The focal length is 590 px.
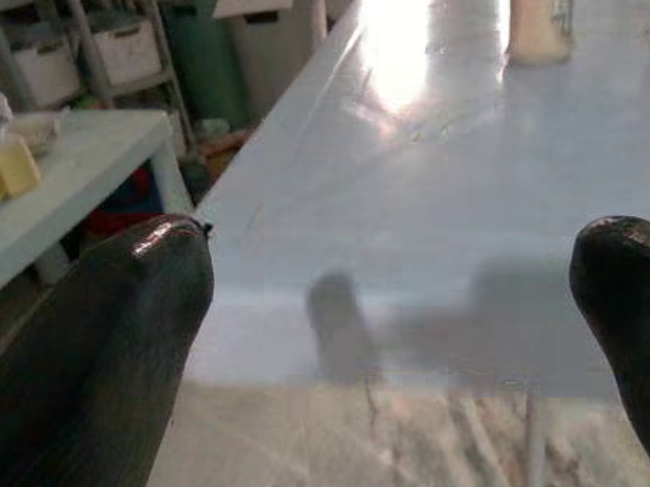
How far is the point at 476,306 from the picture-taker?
18.7 centimetres

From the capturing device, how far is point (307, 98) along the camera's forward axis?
370mm

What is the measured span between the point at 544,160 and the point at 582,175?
22 millimetres

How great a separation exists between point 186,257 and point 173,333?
1.2 cm

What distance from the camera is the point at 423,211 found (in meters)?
0.24

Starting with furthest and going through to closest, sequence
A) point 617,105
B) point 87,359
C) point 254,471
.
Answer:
1. point 254,471
2. point 617,105
3. point 87,359

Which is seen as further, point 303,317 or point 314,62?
point 314,62

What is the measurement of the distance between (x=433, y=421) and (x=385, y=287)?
3.053ft

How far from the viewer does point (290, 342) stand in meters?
0.20

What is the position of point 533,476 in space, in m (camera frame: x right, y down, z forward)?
(0.308, 0.343, 0.862)

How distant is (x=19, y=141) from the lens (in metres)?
0.96

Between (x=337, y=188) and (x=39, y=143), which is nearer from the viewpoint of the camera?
(x=337, y=188)

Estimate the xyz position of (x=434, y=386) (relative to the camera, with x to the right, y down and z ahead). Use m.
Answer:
(0.036, 0.047, 0.192)

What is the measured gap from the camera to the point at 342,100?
36.2cm

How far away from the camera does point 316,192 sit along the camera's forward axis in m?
0.26

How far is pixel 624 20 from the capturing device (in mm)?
446

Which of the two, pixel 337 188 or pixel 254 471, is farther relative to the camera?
pixel 254 471

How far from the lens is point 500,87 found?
352 mm

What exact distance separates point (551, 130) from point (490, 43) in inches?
6.69

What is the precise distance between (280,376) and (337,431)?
0.90 m

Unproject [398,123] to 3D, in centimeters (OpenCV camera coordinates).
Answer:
(4.1, -6.7, 32.1)

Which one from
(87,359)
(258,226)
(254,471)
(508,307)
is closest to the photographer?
(87,359)

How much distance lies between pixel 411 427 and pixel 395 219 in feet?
2.94
